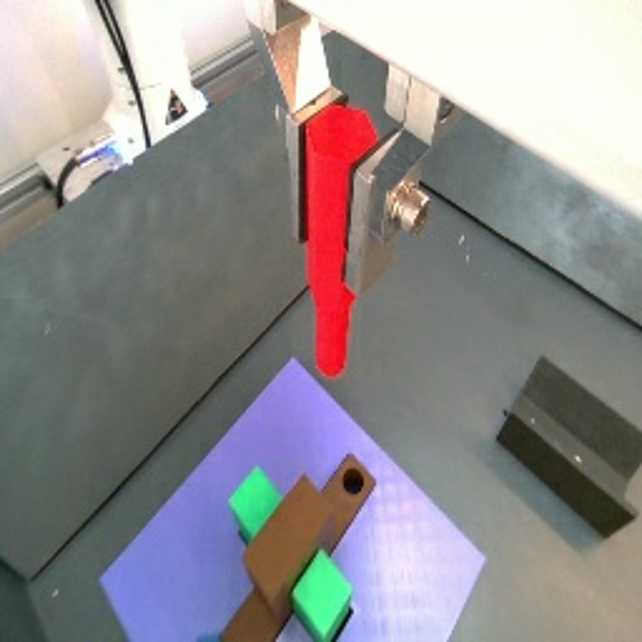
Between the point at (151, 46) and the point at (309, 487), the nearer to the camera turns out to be the point at (309, 487).
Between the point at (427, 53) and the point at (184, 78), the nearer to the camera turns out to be the point at (427, 53).
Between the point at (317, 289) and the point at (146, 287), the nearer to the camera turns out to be the point at (317, 289).
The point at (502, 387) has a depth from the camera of 46.9cm.
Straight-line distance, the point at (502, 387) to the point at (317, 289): 38.5cm.
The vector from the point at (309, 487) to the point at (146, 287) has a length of 26.2cm.
